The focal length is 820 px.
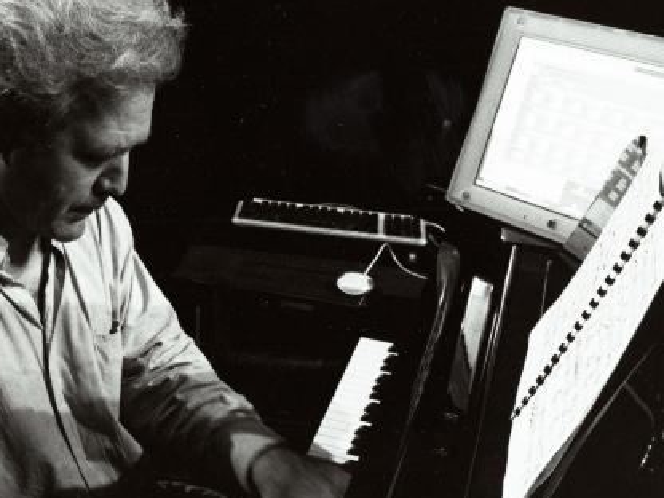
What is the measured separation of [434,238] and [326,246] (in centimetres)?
35

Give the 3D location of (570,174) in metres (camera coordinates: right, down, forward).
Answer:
(0.59, -0.18, 2.10)

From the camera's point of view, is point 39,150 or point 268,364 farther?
point 268,364

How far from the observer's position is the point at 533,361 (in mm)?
1343

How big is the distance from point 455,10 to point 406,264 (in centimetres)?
77

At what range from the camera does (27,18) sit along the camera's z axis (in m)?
1.18

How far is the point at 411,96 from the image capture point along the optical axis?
8.20 ft

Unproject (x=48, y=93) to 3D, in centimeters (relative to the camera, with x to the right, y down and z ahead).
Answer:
(-42, -23, 119)

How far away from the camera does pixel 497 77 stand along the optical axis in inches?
85.5

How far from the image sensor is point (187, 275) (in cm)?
192

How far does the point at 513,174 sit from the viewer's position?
2.18 meters

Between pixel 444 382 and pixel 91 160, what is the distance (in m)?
0.70

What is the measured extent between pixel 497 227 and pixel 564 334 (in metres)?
1.25

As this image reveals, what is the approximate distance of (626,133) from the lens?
2.01 m

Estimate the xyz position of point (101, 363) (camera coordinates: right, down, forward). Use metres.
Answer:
(-0.44, 0.22, 1.51)

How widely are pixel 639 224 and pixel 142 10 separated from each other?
2.58 feet

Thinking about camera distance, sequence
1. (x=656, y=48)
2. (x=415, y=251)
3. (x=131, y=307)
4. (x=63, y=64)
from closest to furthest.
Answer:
(x=63, y=64) < (x=131, y=307) < (x=656, y=48) < (x=415, y=251)

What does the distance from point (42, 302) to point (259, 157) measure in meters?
1.06

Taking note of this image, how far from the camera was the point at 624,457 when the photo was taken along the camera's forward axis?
0.95 meters

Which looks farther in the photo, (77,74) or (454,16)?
(454,16)

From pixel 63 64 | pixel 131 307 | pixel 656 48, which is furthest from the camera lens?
pixel 656 48

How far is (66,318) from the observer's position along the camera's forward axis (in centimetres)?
145
